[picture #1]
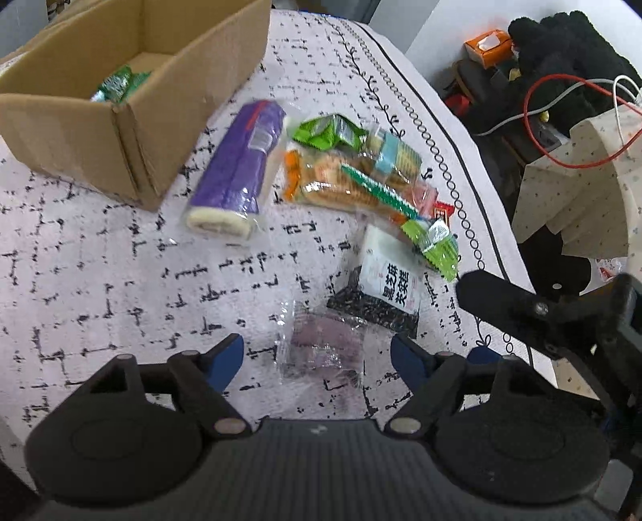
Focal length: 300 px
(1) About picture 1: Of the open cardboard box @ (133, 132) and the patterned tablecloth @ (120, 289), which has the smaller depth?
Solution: That's the open cardboard box.
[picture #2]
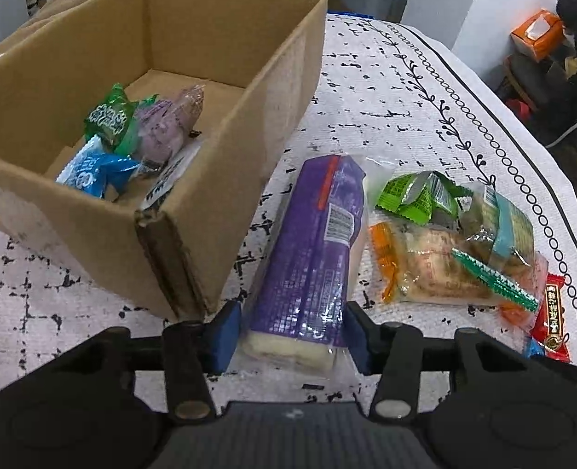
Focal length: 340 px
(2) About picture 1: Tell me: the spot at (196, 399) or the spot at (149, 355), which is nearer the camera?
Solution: Going with the spot at (196, 399).
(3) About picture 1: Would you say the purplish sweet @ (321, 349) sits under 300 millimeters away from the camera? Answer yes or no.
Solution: yes
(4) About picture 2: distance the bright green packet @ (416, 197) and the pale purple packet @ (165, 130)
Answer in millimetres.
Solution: 142 millimeters or so.
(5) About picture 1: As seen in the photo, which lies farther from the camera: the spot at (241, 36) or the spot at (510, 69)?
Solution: The spot at (510, 69) is deeper.
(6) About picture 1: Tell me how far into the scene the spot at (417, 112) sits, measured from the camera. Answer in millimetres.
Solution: Approximately 294 millimeters.
